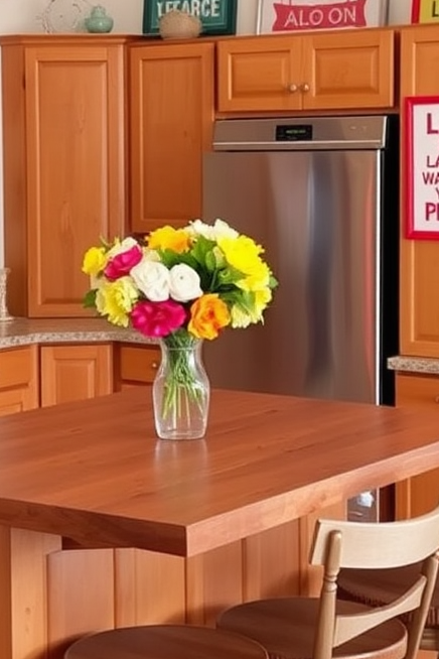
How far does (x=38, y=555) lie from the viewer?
115 inches

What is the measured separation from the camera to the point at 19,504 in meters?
2.68

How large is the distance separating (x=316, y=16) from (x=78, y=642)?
3.20 m

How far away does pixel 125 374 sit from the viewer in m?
5.86

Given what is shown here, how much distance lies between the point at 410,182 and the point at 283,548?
1787mm

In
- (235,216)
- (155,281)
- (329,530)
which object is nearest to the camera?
(329,530)

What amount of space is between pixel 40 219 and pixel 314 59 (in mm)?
1392

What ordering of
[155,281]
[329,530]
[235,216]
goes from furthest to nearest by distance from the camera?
1. [235,216]
2. [155,281]
3. [329,530]

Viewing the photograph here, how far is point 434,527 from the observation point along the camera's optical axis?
281cm

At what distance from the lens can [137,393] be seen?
3997 mm

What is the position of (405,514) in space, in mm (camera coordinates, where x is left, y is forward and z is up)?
(-637, 5188, -632)

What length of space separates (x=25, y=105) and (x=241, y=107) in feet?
3.31

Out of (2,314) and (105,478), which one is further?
(2,314)

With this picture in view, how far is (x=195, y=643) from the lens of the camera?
297 centimetres

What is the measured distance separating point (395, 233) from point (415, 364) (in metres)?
0.47

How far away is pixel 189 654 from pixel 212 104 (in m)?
3.06

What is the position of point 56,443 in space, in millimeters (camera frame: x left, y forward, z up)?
(357, 3276, -250)

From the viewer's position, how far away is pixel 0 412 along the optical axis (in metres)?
5.68

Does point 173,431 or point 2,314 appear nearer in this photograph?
point 173,431

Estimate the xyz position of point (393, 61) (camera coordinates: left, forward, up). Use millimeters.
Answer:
(-594, 5058, 914)

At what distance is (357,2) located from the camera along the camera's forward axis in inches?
213

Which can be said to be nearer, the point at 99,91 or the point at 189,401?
the point at 189,401

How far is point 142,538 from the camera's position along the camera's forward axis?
101 inches
